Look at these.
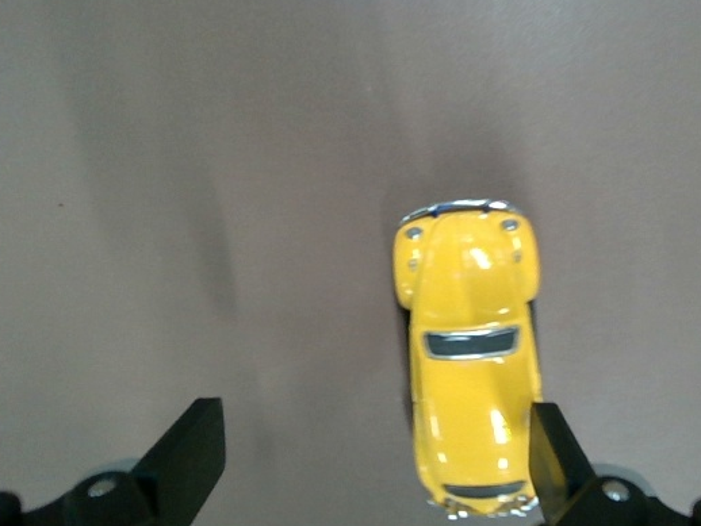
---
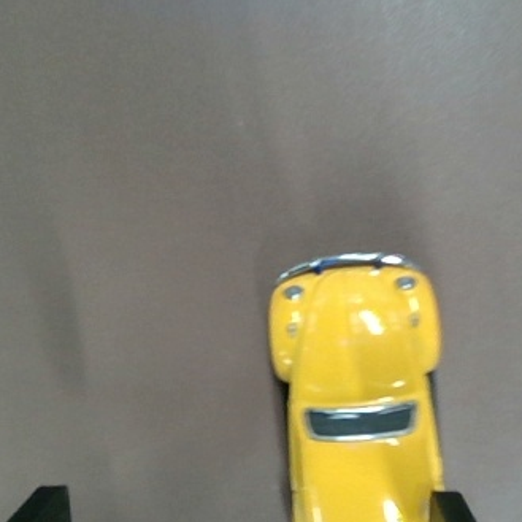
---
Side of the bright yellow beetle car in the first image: right.
